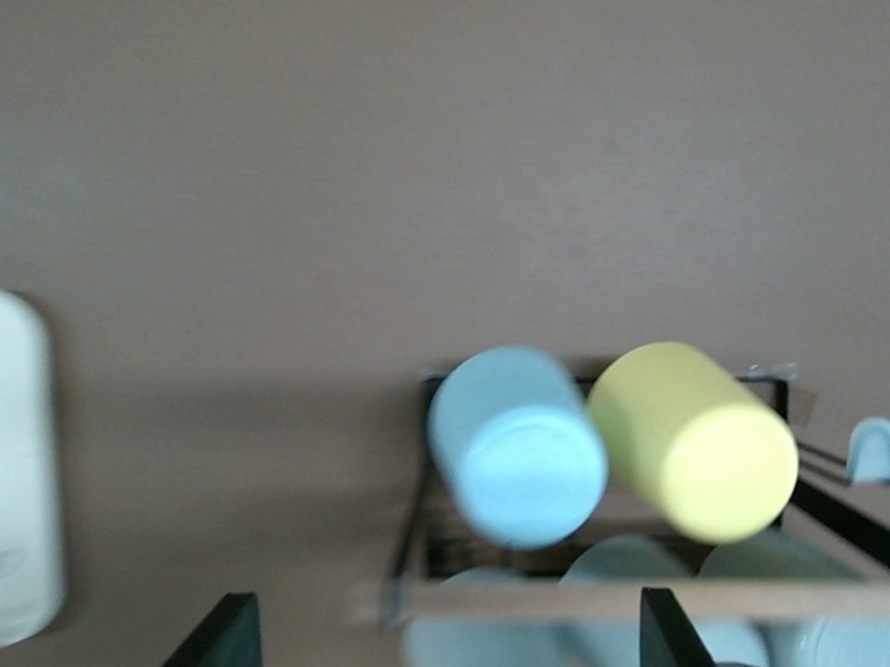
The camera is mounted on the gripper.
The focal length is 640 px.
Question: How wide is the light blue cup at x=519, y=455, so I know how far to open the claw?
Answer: around 0.058 m

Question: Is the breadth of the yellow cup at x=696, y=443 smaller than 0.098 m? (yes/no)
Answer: yes

